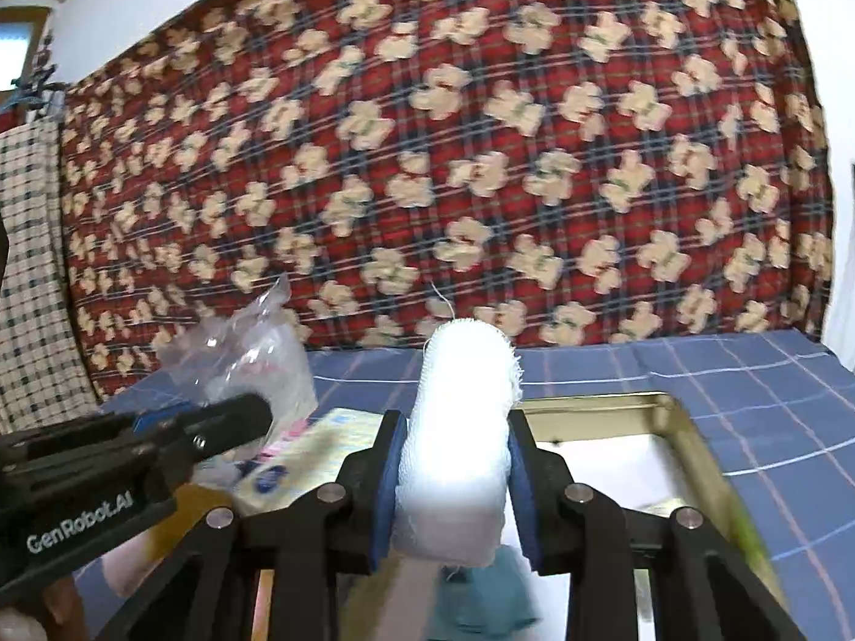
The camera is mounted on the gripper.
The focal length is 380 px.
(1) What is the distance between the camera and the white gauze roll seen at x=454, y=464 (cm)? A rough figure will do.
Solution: About 9 centimeters
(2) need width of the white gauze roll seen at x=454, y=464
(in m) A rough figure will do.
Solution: About 0.03 meters
